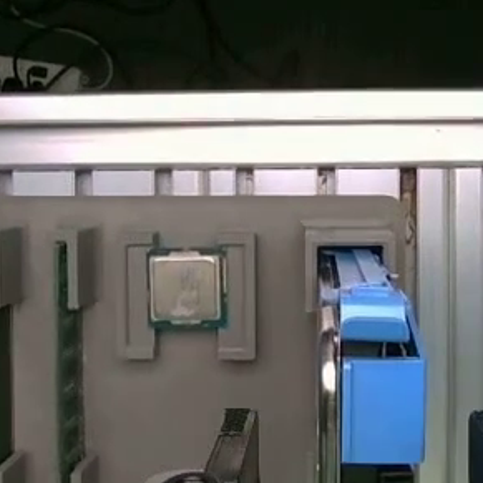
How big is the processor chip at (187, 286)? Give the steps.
True size ≈ 3.5 cm
Opposite edges: (187, 251), (187, 326)
Size in pixels = 326 − 251 = 75 px
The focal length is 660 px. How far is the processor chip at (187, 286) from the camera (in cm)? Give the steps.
Distance from the camera = focal length × true size ÷ size in pixels = 660 × 3.5 ÷ 75 = 30.8 cm
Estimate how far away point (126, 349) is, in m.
0.30
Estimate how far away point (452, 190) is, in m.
0.32
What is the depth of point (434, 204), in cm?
31.8
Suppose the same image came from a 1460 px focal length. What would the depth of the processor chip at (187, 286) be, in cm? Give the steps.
Distance from the camera = focal length × true size ÷ size in pixels = 1460 × 3.5 ÷ 75 = 68.1 cm
